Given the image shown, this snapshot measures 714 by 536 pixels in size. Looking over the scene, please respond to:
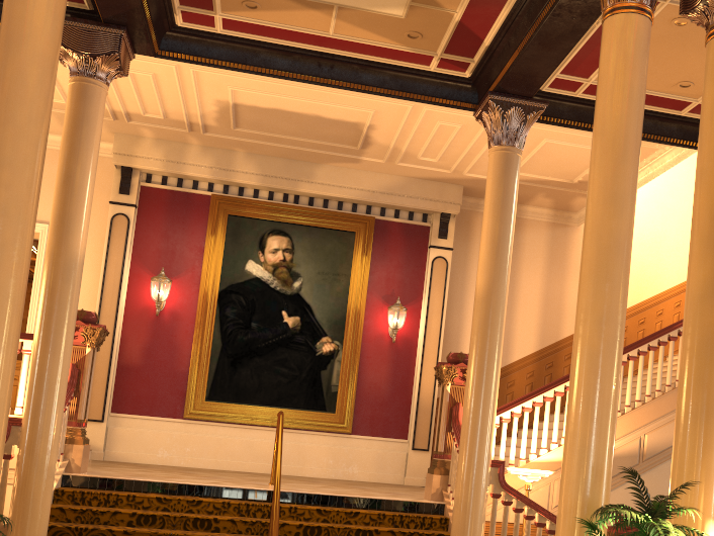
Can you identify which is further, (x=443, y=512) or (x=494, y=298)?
(x=443, y=512)

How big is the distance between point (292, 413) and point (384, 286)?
2.46 m

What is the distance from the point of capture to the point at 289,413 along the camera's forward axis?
13.5 metres

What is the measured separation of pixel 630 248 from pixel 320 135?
7.20 m

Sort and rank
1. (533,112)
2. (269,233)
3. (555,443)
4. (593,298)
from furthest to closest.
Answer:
(269,233) → (555,443) → (533,112) → (593,298)

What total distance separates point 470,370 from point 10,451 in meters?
4.52

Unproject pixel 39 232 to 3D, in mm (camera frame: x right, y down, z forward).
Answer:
(-4711, -490, 13870)

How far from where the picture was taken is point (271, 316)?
13.8 metres

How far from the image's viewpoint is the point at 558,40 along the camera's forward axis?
813 centimetres

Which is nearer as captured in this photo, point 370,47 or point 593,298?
point 593,298

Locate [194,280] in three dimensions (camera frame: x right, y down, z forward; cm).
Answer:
(-244, 22, 1378)

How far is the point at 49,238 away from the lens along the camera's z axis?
8832 mm

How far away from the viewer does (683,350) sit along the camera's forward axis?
6.13 m

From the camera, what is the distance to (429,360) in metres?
13.8

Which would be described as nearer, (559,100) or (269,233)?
(559,100)

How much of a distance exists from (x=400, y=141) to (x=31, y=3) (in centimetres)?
711

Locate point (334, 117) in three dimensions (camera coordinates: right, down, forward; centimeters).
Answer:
(-30, -194, 1194)

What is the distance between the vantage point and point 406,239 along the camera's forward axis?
1427 centimetres

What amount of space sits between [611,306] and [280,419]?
5196mm

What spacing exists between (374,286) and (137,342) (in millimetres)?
3690

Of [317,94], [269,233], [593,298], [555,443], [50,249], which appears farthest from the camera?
[269,233]

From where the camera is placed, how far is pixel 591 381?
585cm

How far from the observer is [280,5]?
889 cm
